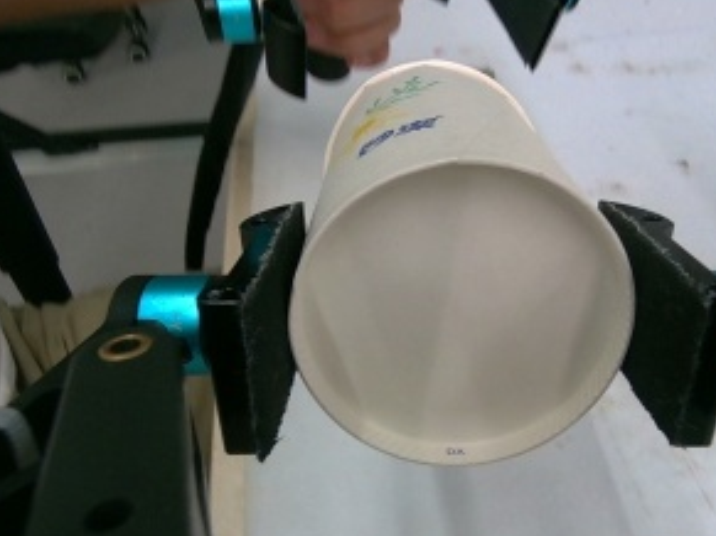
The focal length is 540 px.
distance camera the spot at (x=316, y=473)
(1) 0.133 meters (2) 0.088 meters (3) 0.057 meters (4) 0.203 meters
4
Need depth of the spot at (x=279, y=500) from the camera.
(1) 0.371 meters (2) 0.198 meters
2
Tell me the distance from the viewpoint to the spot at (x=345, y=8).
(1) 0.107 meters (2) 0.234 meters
2
